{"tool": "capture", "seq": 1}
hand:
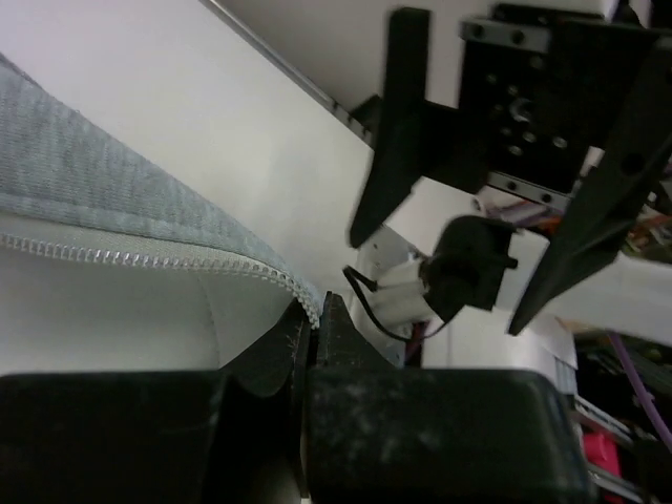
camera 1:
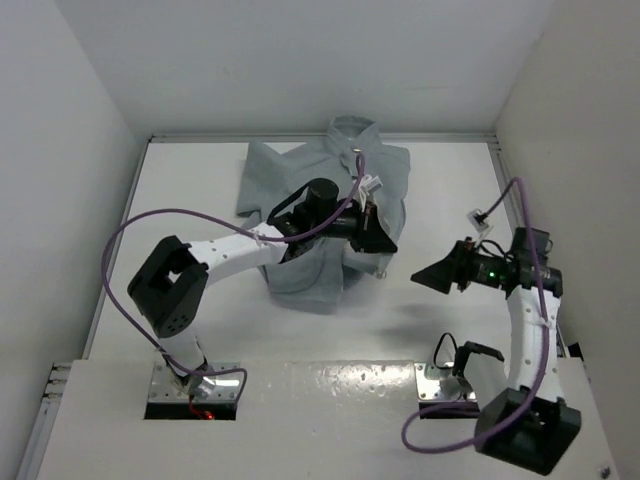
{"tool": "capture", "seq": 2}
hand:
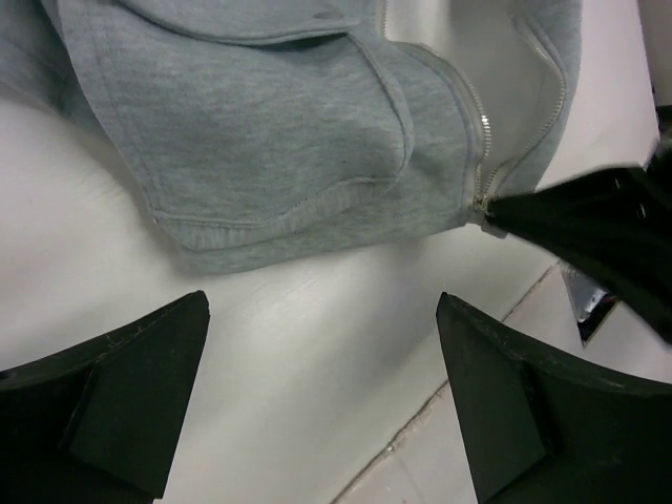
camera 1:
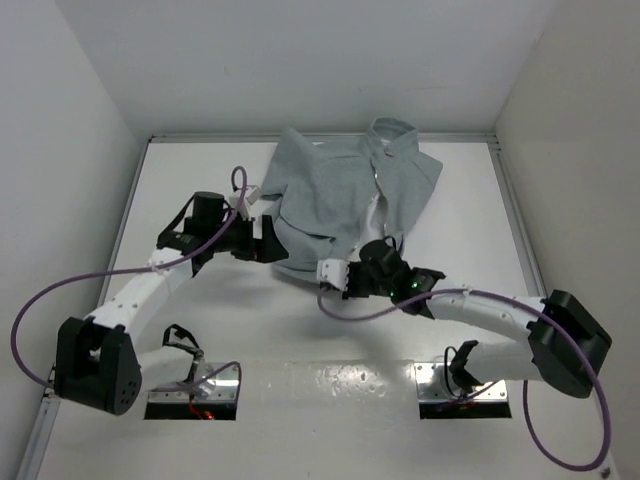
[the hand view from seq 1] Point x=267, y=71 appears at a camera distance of 493 mm.
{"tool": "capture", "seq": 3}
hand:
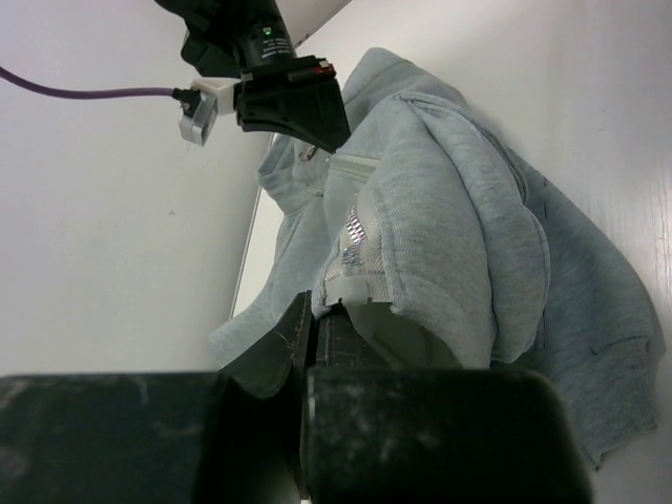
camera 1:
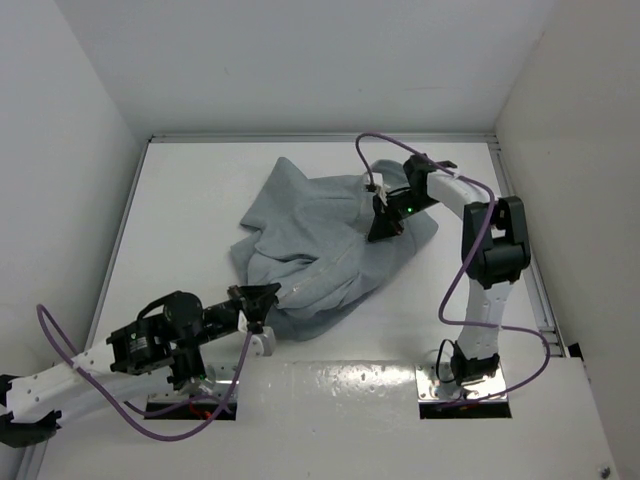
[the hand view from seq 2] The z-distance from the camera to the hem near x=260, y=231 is 237 mm.
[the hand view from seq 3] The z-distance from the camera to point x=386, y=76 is 497 mm.
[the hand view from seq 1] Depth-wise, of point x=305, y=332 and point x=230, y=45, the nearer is point x=305, y=332.
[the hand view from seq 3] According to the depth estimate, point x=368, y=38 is 628 mm from the camera.
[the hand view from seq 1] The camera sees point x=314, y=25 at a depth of 527 mm.
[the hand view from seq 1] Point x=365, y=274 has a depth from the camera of 483 mm.
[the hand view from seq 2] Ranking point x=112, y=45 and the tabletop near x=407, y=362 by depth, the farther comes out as the tabletop near x=407, y=362.
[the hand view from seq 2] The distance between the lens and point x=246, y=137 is 203 mm.
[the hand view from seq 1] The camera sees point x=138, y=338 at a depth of 303 mm.
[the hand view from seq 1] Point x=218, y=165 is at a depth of 401 mm.
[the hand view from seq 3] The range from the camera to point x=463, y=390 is 33 mm.
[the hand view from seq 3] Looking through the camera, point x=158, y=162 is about 796 mm away.
